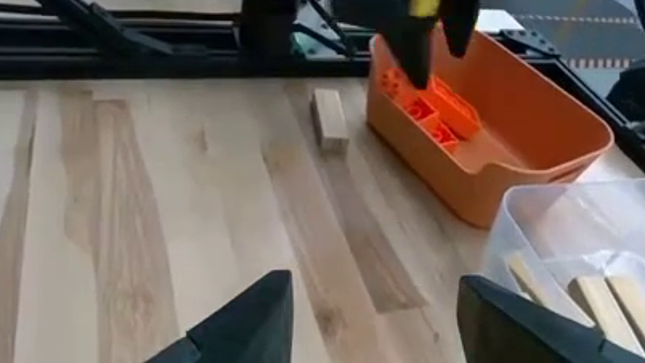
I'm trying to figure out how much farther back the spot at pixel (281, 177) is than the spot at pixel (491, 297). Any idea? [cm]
Roughly 35.1 centimeters.
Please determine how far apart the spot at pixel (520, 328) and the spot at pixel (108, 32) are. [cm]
I'd say 46.9 centimeters.
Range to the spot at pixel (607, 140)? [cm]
The depth is 44.2 centimeters.
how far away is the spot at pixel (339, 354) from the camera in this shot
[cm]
It's roughly 32.9 centimeters from the lens.
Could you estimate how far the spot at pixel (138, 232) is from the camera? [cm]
I'd say 37.1 centimeters.
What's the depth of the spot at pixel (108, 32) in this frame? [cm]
Close to 46.4 centimeters.
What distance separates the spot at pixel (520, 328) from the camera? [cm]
The spot at pixel (520, 328) sits about 7.7 centimeters away.
